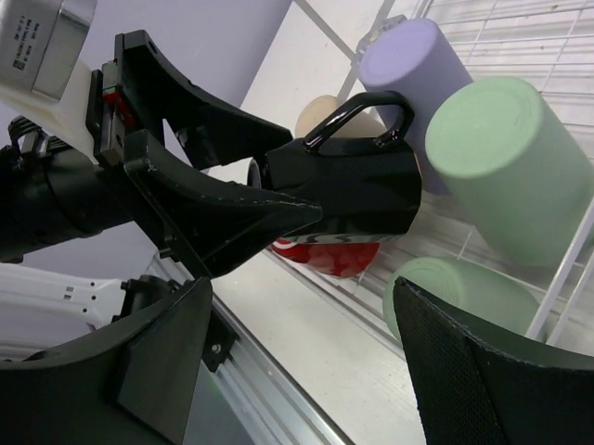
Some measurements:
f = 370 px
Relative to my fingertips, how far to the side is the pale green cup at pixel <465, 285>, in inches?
Roughly 3.3 in right for the pale green cup at pixel <465, 285>.

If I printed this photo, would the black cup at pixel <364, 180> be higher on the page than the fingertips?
Yes.

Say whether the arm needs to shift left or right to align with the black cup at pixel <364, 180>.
Should be right.

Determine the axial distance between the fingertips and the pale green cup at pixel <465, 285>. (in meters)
The pale green cup at pixel <465, 285>: 0.016 m.

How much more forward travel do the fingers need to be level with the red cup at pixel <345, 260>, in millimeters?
124 mm.

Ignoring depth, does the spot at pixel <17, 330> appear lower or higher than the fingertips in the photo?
In the photo, the spot at pixel <17, 330> appears lower than the fingertips.

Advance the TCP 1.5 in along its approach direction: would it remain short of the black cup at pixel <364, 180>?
yes

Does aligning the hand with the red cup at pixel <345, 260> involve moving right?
yes

